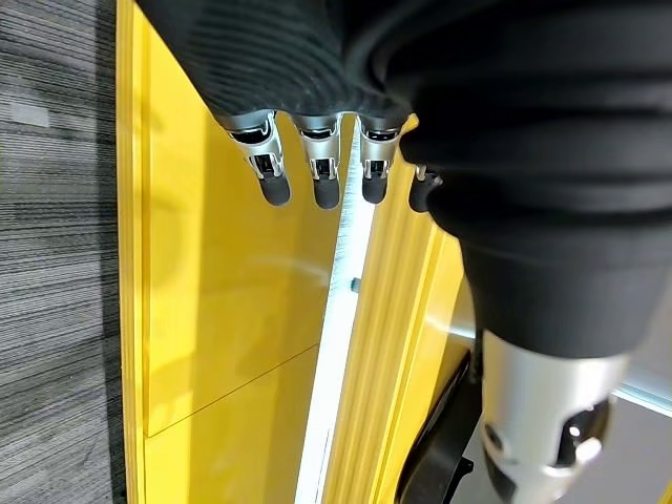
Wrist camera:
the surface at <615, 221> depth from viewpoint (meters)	0.046
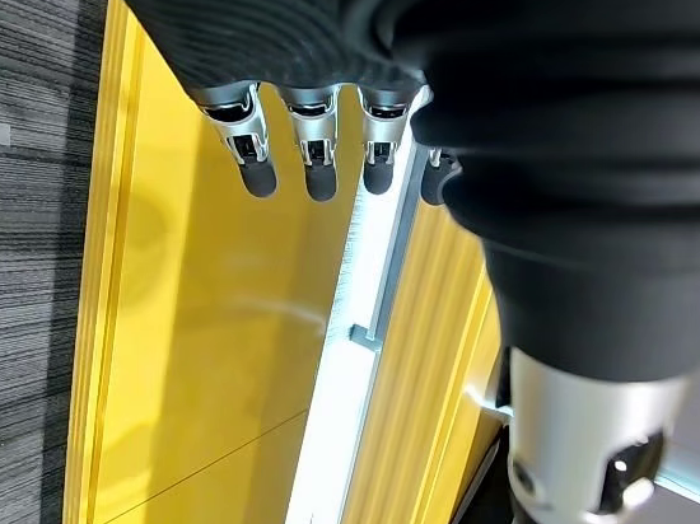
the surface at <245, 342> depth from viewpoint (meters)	0.488
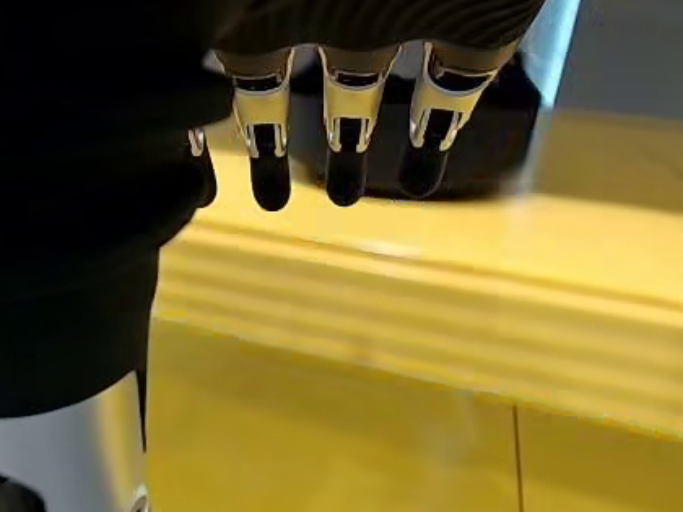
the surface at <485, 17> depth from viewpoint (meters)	0.090
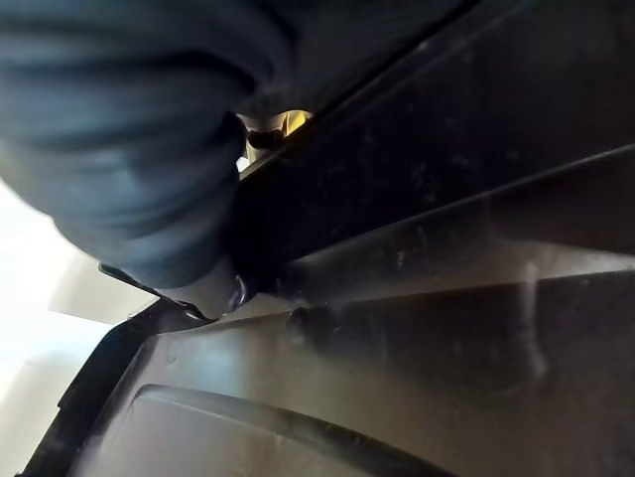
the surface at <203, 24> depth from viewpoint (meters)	0.052
